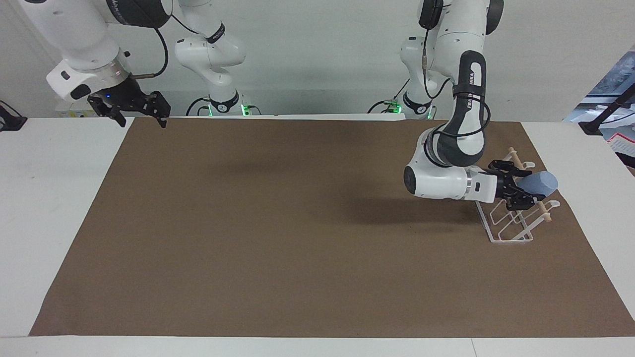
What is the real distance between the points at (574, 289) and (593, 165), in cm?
54.8
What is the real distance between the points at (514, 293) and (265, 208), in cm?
77.2
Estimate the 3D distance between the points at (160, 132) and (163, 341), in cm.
75.4
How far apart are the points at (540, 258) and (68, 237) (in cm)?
142.9
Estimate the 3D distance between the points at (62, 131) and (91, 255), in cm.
58.6
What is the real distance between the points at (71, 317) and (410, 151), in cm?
114.7
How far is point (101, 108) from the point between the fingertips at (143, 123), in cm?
8.6
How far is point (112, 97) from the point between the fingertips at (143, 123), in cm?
14.1
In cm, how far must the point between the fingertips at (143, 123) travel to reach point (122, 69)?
18.9
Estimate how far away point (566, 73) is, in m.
1.851
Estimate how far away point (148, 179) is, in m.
1.058
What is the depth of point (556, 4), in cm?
151.4
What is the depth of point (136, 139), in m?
1.163
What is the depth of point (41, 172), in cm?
106.4
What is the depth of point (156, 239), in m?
0.929
